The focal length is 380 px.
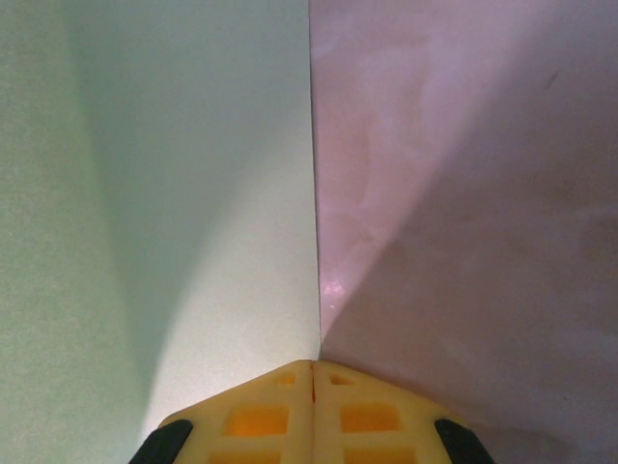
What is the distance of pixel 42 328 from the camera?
11.6 cm

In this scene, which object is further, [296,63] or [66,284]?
[66,284]

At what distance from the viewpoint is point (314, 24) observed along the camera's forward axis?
0.07m

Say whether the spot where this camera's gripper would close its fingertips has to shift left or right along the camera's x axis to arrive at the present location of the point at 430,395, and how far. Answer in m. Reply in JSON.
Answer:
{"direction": "right", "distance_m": 0.024}

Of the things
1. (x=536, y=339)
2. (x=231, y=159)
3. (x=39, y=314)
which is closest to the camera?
(x=536, y=339)

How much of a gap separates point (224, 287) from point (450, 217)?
63 millimetres

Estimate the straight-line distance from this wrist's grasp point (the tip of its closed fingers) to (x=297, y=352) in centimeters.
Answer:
0.8

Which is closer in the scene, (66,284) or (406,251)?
(406,251)

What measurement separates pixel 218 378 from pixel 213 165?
6.6 centimetres

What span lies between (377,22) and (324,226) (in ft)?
0.12

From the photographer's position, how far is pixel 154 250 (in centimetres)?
11.3

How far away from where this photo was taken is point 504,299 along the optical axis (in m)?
0.06

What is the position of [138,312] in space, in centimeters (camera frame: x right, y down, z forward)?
(-5.6, 2.5, 12.4)

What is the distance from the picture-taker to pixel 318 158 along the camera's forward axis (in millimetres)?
74

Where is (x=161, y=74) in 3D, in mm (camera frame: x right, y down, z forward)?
(-36, -39, 91)

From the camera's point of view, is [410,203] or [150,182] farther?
[150,182]

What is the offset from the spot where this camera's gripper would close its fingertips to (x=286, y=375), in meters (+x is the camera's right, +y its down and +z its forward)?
(-0.006, -0.005, -0.011)

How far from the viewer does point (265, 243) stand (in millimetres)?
89

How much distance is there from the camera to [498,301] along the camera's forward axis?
0.06 m

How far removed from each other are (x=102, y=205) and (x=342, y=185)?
8.3cm

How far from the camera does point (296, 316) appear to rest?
0.295 feet

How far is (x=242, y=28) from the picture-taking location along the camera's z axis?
75mm

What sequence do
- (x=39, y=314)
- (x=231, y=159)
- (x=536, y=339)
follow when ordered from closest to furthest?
1. (x=536, y=339)
2. (x=231, y=159)
3. (x=39, y=314)

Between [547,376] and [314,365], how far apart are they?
45 mm

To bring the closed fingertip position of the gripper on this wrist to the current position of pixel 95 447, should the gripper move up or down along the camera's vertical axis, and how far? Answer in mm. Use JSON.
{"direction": "down", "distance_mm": 40}

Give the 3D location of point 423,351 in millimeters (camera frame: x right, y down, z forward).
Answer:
(22, 22, 73)

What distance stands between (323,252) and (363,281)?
10mm
